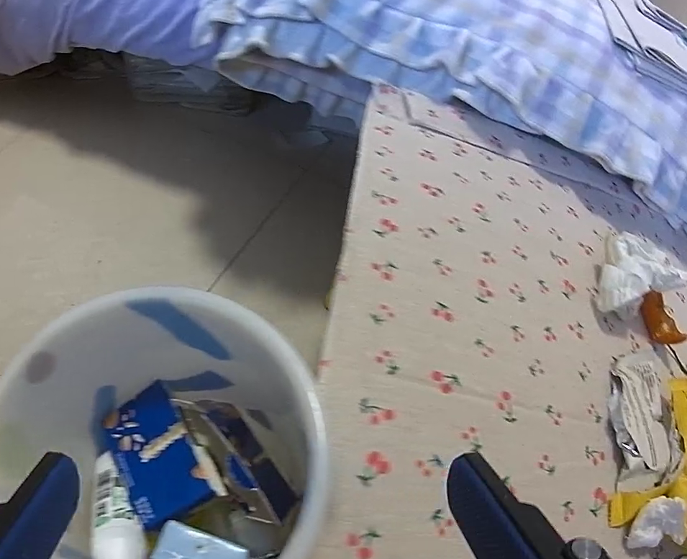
1. Which is nearer to us in this shot, the white bin seen at (7, 400) or point (529, 88)?
The white bin seen at (7, 400).
2. Of point (231, 248) and point (324, 473), which one is farther from the camera?
The farther one is point (231, 248).
3. Compared to point (158, 385), how much farther from the lens is point (311, 135)? Roughly is fine.
Depth difference is 601mm.
4. What is the depth value of point (235, 309)? Roughly is fine.
I'd say 220mm.
5. How far does the camera sit from point (26, 166)? Roughly is fine.
Point (26, 166) sits about 675mm away.
